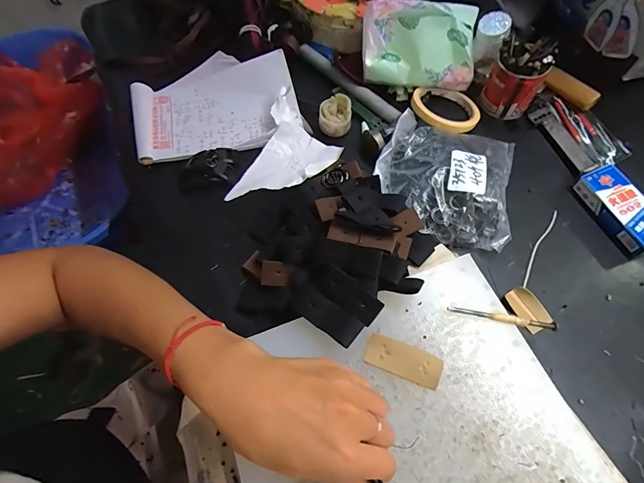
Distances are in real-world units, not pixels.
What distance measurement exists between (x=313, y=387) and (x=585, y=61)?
1.628 feet

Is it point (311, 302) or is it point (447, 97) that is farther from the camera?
point (447, 97)

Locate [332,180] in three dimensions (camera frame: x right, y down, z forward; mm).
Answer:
(13, -74, 419)

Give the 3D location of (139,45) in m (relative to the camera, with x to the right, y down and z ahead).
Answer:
(-0.349, -0.375, 0.666)

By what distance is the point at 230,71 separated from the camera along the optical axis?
0.489m

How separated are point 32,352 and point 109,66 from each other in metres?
0.912

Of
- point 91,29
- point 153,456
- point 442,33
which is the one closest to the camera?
point 153,456

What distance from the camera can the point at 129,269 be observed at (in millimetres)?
285

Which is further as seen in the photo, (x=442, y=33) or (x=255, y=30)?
(x=255, y=30)

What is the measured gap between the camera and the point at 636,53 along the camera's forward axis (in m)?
0.387

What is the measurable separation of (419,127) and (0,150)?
814 mm

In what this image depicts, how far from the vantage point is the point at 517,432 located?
0.892 ft

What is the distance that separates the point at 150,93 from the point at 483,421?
22.22 inches

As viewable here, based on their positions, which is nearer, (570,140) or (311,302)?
(311,302)

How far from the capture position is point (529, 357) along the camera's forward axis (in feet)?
0.980

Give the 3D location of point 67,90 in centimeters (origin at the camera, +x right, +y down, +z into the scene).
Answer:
(-47.5, -28.4, 65.1)

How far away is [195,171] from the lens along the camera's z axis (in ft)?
1.409

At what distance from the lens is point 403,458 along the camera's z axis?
0.869 feet

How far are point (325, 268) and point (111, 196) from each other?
0.617m

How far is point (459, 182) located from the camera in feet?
1.262

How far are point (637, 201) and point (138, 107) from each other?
62.9 centimetres

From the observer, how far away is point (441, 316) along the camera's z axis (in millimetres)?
314

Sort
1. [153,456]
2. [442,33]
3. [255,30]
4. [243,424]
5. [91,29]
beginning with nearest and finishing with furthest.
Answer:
[243,424], [153,456], [442,33], [255,30], [91,29]
